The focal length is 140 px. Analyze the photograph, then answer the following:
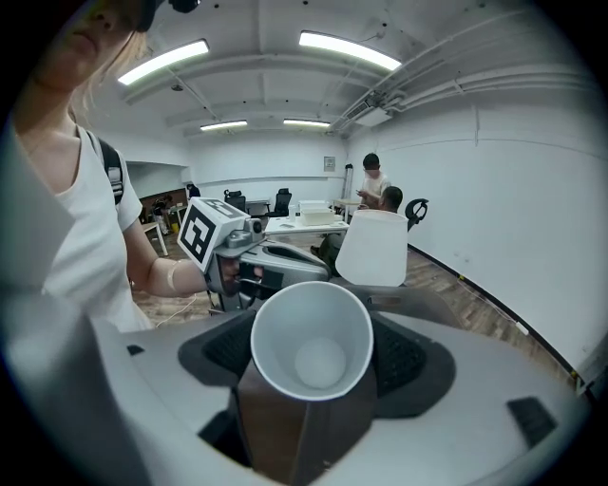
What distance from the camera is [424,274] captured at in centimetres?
183.5

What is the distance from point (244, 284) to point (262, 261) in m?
0.05

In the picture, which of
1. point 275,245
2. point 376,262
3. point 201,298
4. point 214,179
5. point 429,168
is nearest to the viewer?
point 275,245

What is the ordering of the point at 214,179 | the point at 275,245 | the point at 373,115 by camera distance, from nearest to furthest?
the point at 275,245
the point at 373,115
the point at 214,179

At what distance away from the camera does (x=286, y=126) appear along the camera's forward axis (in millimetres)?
3731

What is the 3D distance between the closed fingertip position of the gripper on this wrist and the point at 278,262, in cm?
6.1

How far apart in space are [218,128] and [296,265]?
548.0cm

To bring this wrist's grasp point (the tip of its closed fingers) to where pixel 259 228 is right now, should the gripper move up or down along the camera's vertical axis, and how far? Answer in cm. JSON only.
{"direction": "up", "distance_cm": 7.3}

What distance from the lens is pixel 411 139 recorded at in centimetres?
214.9

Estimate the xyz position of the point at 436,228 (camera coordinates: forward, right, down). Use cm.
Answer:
(203.1, 220.9, -24.6)

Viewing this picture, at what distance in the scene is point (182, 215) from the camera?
4235 mm

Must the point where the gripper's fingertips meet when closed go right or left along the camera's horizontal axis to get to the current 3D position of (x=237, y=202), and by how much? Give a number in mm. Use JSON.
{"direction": "left", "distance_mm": 1913}

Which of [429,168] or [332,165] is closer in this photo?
[429,168]

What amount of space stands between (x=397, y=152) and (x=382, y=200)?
2.63m

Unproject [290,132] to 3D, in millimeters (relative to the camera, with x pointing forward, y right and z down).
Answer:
(4079, -690, -3692)

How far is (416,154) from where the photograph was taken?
2148mm

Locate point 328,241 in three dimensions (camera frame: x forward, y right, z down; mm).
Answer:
(1479, 182, -7)

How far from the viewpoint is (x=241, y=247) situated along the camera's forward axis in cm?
16.5

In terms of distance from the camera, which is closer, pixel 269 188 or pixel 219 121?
pixel 219 121

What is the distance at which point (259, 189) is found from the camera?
4.61 metres

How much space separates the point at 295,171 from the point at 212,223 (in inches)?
202.55

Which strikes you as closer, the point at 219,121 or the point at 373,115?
the point at 373,115

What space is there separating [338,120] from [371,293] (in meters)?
4.42

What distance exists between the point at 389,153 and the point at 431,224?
1.95 meters

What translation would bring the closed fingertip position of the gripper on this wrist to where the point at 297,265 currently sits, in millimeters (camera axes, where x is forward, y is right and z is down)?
(45, -7, -28)

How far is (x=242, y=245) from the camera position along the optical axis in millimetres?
167

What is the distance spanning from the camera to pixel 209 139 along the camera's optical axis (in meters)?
3.53
